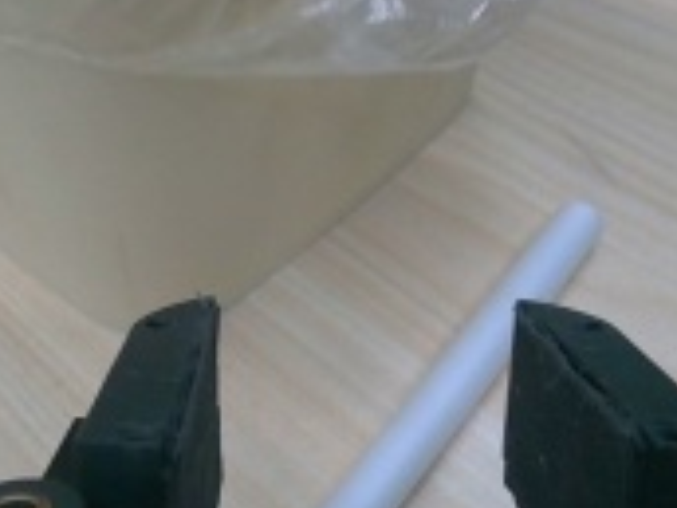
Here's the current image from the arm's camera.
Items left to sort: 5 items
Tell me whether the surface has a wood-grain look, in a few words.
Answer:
Yes, it does.
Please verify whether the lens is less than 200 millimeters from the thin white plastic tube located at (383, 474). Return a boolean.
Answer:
True
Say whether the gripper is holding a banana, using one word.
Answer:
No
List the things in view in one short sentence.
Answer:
A beige bin with a clear plastic liner, a pale rod-like object and two dark gripper fingers are in view on a light wood-grain surface.
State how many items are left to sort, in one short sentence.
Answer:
There are 5 items left to sort.
